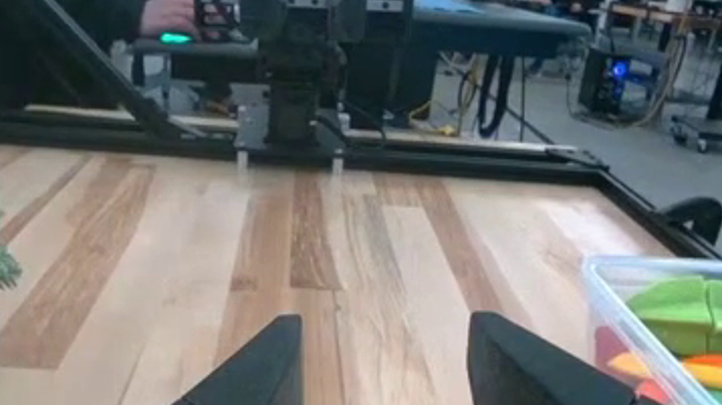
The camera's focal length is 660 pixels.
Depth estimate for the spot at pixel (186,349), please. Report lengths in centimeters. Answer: ~39.6cm
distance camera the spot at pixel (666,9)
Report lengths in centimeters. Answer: ~504.5cm
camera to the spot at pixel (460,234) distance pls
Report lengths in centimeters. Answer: ~61.4cm
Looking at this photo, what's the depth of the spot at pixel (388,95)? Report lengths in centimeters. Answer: ~117.9cm
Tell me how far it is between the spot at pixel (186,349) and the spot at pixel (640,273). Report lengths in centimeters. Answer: ~28.8cm
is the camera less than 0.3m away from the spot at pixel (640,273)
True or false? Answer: false
